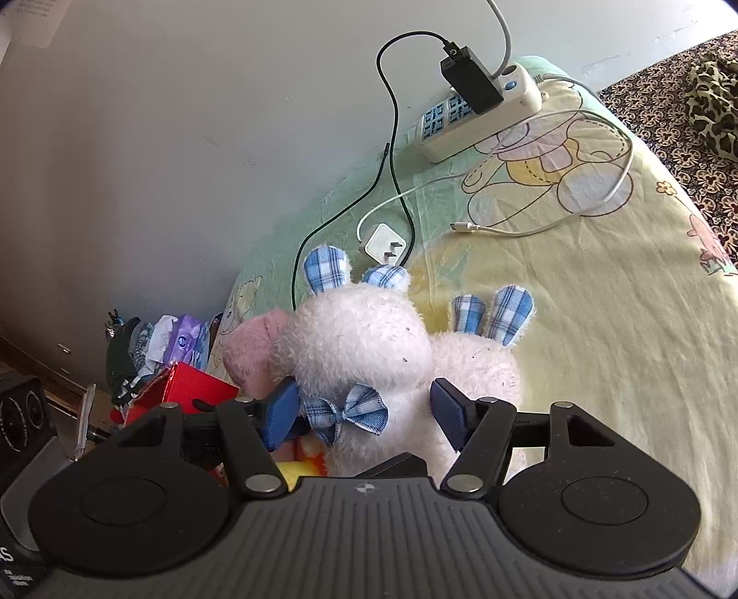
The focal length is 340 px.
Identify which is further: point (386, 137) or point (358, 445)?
point (386, 137)

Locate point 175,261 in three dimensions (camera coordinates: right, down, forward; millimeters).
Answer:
(-488, -97, 781)

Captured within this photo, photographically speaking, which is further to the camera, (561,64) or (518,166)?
(561,64)

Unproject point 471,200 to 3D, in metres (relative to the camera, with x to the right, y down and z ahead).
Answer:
(0.102, -0.097, 0.316)

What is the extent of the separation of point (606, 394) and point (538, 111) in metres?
0.297

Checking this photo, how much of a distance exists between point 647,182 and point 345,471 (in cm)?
26.9

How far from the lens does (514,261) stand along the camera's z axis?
0.246m

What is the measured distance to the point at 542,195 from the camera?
252mm

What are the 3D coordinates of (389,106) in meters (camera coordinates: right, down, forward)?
(0.035, -0.301, 0.477)

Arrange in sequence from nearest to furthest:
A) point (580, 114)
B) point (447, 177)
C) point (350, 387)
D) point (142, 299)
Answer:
point (350, 387)
point (580, 114)
point (447, 177)
point (142, 299)

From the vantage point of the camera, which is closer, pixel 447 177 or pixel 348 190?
pixel 447 177

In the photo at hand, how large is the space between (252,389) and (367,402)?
115mm

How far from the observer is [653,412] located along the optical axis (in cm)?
12.5

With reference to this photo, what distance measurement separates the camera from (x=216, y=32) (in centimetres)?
36.6

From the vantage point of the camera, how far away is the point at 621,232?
0.184 m

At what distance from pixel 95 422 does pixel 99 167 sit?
107.0 cm

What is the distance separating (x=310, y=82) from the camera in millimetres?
448

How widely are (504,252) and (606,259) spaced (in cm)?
8.6

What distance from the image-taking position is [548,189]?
0.818ft

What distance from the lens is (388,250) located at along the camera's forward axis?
1.143ft

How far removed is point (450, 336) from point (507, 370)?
0.039m

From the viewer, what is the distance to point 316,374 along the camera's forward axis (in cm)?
13.0

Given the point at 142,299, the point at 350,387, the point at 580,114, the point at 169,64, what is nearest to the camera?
the point at 350,387
